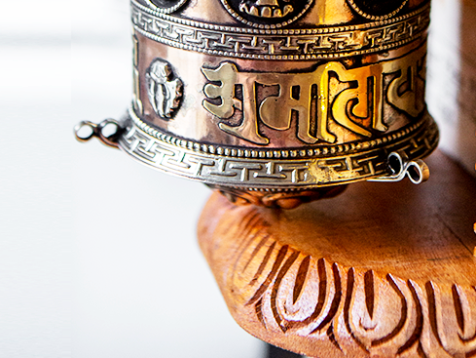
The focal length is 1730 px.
Looking at the metal loop on wheel base at x=404, y=170 and the brass ring at wheel base at x=276, y=159, the one that is larger in reality is the brass ring at wheel base.
In camera coordinates, the metal loop on wheel base at x=404, y=170 has a depth of 42 cm.
From the brass ring at wheel base at x=276, y=159 to the metal loop on wheel base at x=404, y=170 it is 3 cm.
The distance between the lens and the brass ring at wheel base at x=276, y=159 is 42 cm.
